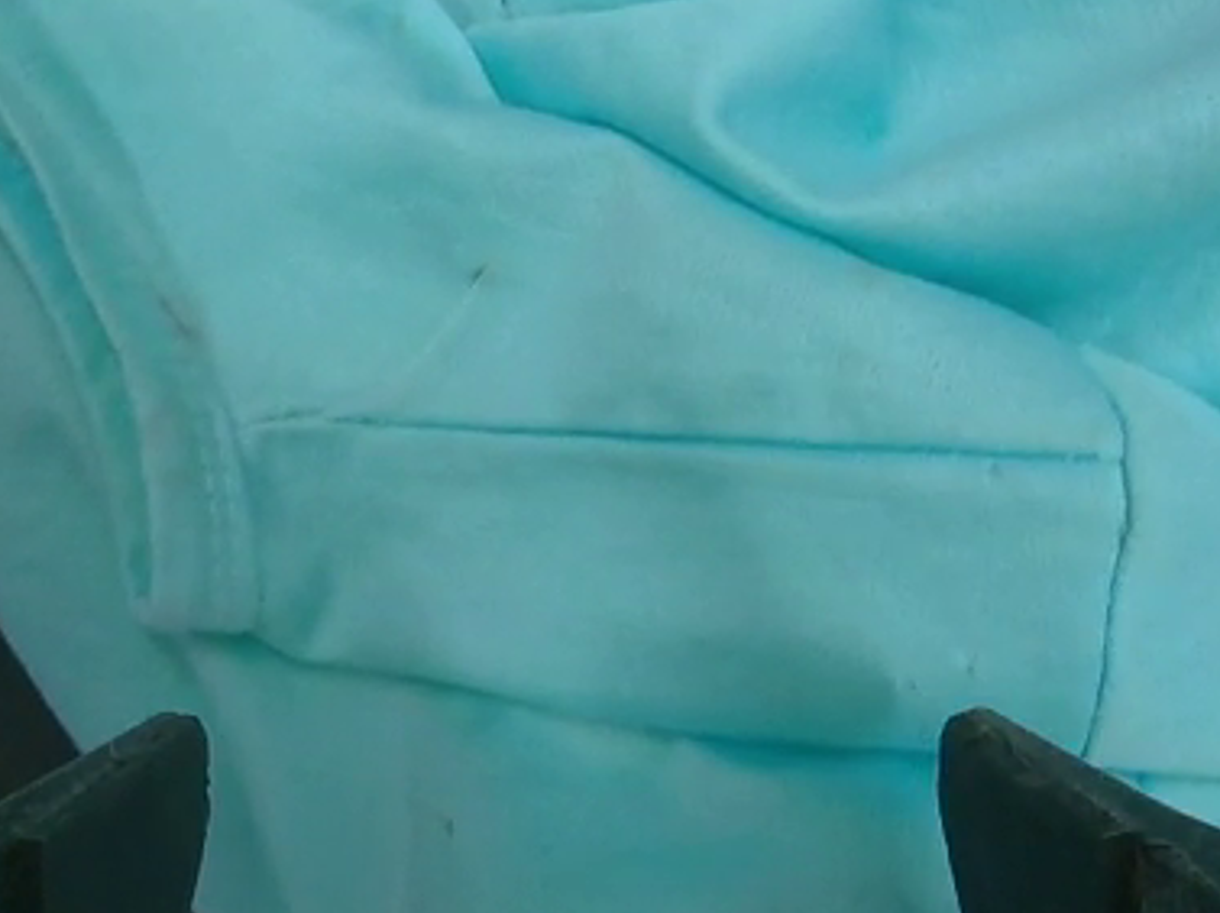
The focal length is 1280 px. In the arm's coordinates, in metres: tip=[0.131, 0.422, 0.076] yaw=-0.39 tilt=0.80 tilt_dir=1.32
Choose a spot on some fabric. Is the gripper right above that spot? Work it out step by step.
Fabric: pixel (593, 879)
Spot straight below the gripper: (600, 699)
Offset right in the picture: about -0.002 m
Offset up in the picture: about -0.026 m
Picture right, in the arm's axes = (cos(yaw), sin(yaw)) = (cos(-0.39), sin(-0.39)) = (0.925, -0.380)
Picture up, in the arm's axes = (-sin(yaw), cos(yaw)) = (0.380, 0.925)
Move = offset right * picture right + offset up * picture up = -0.002 * (0.925, -0.380) + (-0.026) * (0.380, 0.925) = (-0.012, -0.023) m
Target = tip + move = (0.131, 0.422) + (-0.012, -0.023) = (0.119, 0.399) m
Length of the move = sqrt((-0.012)^2 + (-0.023)^2) = 0.026 m
Lined up (within 0.02 m)? 0.026 >= 0.02, so no
